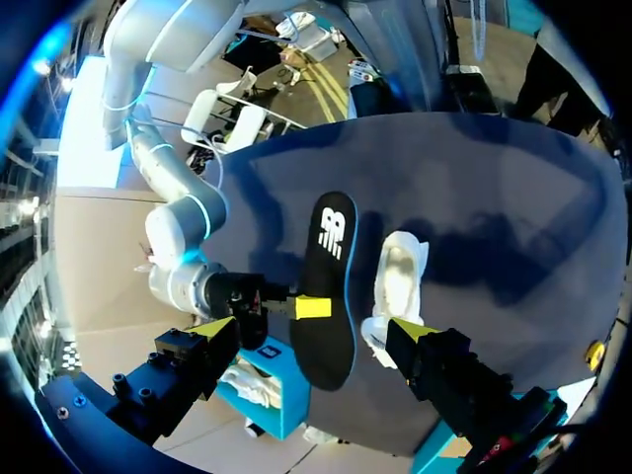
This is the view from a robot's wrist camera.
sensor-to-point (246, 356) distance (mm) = 478
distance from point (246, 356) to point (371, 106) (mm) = 1186
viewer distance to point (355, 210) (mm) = 235
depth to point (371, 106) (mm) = 882
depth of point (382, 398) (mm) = 412
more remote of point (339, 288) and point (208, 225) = point (208, 225)
